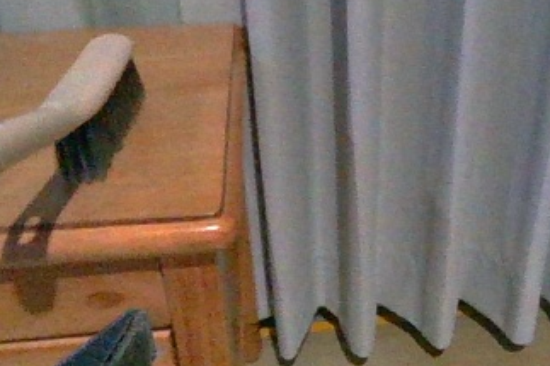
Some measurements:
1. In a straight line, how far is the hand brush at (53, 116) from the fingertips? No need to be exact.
Something like 39 centimetres.
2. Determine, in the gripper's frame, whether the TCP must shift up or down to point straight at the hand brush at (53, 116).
It's down in the gripper's frame.
